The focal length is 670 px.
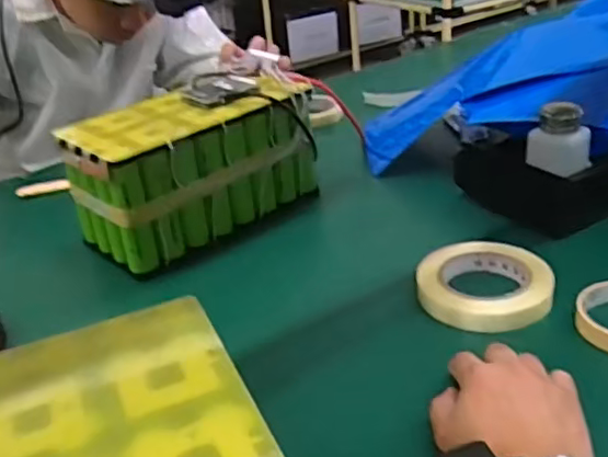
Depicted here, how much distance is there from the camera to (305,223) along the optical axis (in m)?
0.862

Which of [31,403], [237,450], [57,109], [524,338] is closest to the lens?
[237,450]

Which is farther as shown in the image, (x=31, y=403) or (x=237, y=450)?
(x=31, y=403)

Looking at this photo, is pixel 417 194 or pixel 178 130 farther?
pixel 417 194

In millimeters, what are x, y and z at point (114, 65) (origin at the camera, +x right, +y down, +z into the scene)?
(-311, -267, 1098)

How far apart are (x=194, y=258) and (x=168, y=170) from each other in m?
0.133

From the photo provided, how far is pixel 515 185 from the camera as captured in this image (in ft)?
2.377

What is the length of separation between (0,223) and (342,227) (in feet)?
1.737

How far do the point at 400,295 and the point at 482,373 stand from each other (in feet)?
0.641

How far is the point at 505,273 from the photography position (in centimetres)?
65.1

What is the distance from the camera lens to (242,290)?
81.4cm

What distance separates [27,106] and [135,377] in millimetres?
830

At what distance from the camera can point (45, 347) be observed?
1.275ft

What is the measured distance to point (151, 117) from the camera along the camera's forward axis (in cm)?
74.7

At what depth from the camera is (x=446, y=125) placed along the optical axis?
39.10 inches

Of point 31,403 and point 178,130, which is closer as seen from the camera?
point 31,403

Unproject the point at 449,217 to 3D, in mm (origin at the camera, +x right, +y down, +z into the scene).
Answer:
(189, -14, 868)

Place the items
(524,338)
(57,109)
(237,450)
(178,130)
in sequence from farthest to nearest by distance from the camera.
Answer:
(57,109), (178,130), (524,338), (237,450)

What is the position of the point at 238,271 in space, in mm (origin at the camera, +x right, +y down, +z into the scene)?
(-80, 52, 816)

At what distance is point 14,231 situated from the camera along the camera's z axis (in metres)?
1.013

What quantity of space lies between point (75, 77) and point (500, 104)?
66.4 cm

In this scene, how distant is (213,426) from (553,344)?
36.0 cm

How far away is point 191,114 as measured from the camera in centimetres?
74.4
